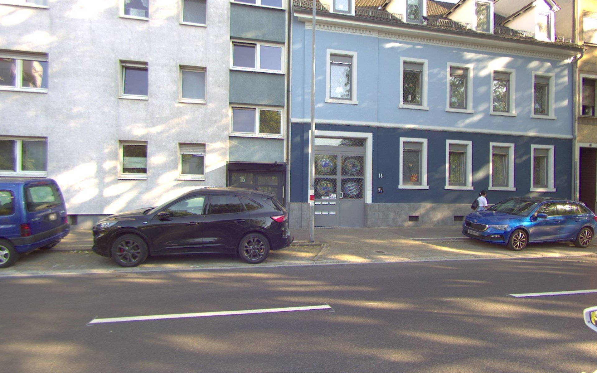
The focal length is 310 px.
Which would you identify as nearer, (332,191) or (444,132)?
(332,191)

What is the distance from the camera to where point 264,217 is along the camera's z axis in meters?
7.14

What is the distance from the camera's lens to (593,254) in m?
8.52

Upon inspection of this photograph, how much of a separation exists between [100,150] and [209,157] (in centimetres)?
367

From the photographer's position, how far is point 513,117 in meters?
14.3

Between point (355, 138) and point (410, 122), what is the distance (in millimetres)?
2515

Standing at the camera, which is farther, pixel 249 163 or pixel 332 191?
pixel 332 191

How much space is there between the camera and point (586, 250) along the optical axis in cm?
895

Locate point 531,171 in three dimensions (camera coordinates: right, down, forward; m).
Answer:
(12.47, -0.76, 16.37)

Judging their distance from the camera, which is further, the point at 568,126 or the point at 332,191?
the point at 568,126

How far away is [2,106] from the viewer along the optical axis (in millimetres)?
10265

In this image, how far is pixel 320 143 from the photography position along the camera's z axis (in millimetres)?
12609

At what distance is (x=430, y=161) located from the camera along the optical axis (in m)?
13.4

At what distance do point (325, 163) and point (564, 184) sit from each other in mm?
12021

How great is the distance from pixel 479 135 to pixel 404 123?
151 inches

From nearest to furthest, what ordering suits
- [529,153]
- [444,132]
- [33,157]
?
1. [33,157]
2. [444,132]
3. [529,153]

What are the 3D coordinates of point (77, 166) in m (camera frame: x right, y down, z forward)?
(-7.64, -0.68, 10.69)

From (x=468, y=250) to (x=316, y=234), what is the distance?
450cm

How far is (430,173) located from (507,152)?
13.9ft

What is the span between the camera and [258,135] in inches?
470

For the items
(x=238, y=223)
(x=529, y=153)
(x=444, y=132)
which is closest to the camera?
(x=238, y=223)

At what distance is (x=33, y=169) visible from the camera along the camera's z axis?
1065 centimetres

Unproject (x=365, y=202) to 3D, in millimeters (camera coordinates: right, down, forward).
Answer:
(2764, 636, 12653)
